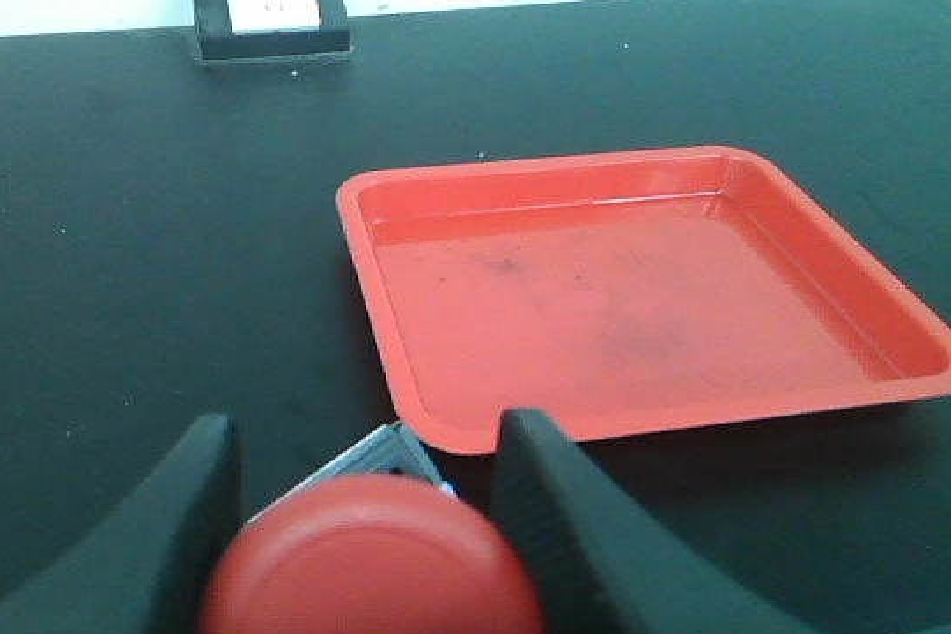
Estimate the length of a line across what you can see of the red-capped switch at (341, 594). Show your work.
Real size: about 3.6 cm
Endpoints: (206, 594), (534, 594)
Apparent size = 534 - 206 = 328 px
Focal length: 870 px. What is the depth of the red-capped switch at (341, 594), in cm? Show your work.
Distance from the camera = focal length * real size / apparent size = 870 * 3.6 / 328 = 9.5 cm
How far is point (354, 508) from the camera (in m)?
0.094
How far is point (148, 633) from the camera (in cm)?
6.9
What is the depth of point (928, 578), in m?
0.413
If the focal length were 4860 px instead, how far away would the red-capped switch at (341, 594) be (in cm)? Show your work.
Distance from the camera = focal length * real size / apparent size = 4860 * 3.6 / 328 = 53.3 cm
